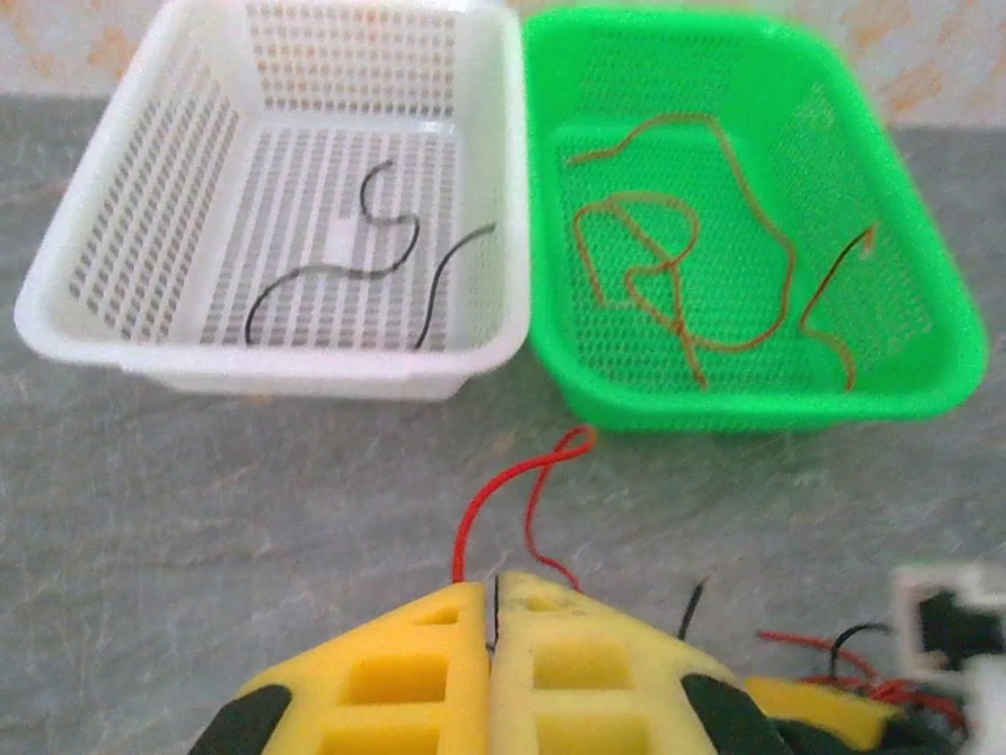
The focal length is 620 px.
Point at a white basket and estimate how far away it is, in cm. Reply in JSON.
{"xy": [249, 118], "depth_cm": 52.8}
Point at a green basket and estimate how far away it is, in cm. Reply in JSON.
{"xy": [826, 173], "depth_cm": 47.2}
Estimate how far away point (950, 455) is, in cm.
42.3
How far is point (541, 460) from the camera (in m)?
0.396
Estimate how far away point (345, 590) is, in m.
0.354
